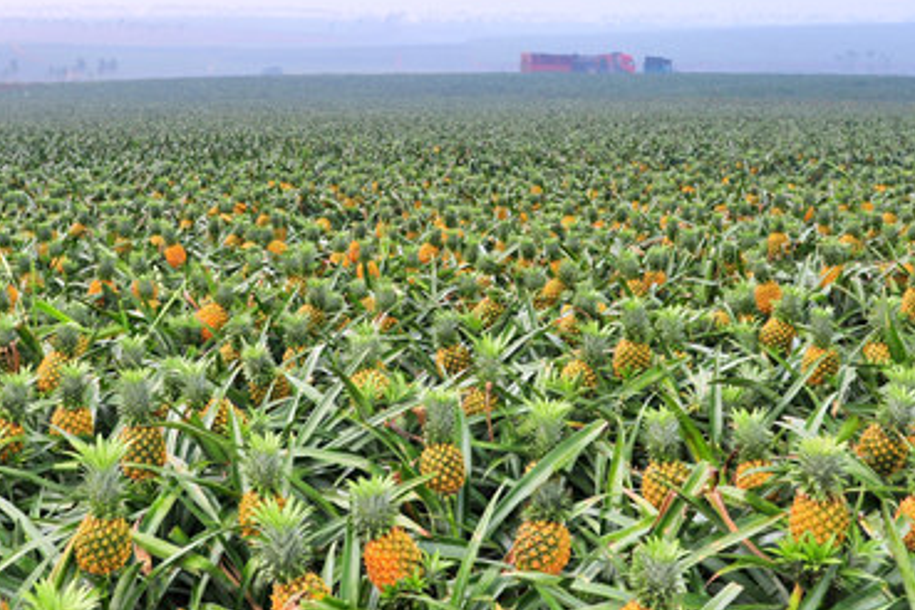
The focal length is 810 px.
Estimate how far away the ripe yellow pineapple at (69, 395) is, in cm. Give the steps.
Endpoints: (72, 361), (72, 435)
True span ≈ 23.0 cm
Span in the image = 435 − 361 = 74 px
Distance from the camera = focal length × true span / span in the image = 810 × 23.0 / 74 = 251.8 cm
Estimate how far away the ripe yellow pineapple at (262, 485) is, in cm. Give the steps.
Endpoints: (263, 433), (252, 537)
True span ≈ 25.6 cm
Span in the image = √((263 − 252)² + (537 − 433)²) = 105 px
Distance from the camera = focal length × true span / span in the image = 810 × 25.6 / 105 = 197.5 cm
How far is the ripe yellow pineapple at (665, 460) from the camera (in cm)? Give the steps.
Endpoints: (662, 408), (661, 510)
True span ≈ 26.7 cm
Span in the image = √((662 − 661)² + (510 − 408)²) = 102 px
Distance from the camera = focal length × true span / span in the image = 810 × 26.7 / 102 = 212.0 cm
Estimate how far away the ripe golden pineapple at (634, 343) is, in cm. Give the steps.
Endpoints: (631, 299), (631, 377)
True span ≈ 28.7 cm
Span in the image = 377 − 299 = 78 px
Distance from the camera = focal length × true span / span in the image = 810 × 28.7 / 78 = 298.0 cm
